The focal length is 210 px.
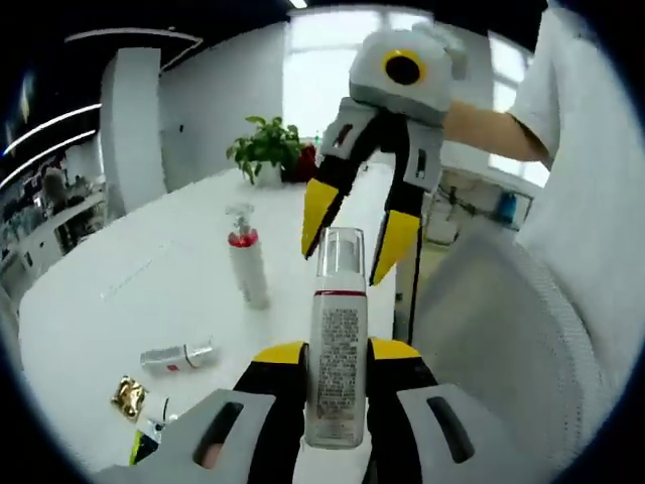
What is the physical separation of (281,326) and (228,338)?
87 mm

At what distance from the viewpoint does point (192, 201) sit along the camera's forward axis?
2.734 feet

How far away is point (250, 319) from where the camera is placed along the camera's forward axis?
314 mm

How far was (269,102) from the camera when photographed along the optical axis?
2.169 m

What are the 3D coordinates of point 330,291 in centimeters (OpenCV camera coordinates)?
(0.1, 2.4, 10.4)

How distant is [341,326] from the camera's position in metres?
0.095

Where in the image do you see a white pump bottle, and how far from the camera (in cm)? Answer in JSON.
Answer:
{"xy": [248, 267], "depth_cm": 29.2}

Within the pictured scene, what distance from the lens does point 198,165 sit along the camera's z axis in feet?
8.991

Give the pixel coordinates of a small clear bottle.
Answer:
(179,356)

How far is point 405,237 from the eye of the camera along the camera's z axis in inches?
4.95

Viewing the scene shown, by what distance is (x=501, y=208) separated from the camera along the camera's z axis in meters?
1.816

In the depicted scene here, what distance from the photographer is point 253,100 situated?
217.1cm

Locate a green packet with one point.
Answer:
(151, 440)

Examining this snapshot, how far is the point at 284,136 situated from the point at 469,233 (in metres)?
0.943

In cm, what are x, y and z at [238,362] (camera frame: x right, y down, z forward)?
(-12.2, 16.4, 24.2)

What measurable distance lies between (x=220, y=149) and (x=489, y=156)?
3.521 m

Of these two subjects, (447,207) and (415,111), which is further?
(447,207)

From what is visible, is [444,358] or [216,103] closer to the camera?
[444,358]

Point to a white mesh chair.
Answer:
[504,333]

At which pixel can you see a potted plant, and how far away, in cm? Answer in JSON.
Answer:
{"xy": [267, 147], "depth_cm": 86.3}

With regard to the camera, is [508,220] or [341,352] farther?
[508,220]

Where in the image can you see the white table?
(121, 292)

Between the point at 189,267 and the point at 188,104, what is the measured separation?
11.066 ft
